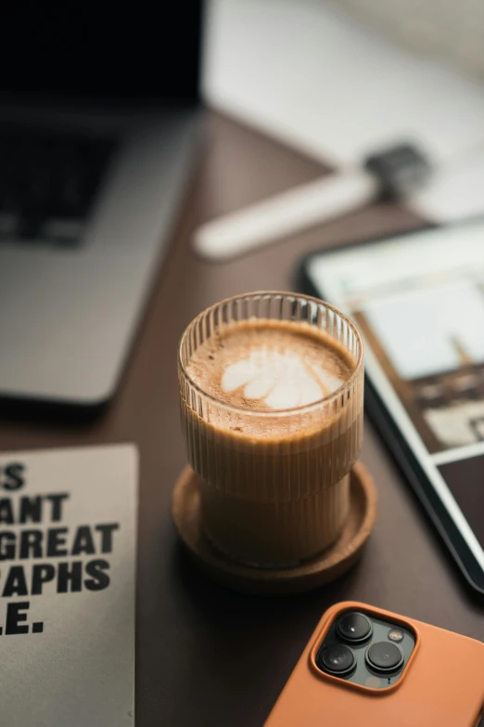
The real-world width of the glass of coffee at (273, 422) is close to 7.8 cm.
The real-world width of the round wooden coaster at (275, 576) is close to 8.2 cm.
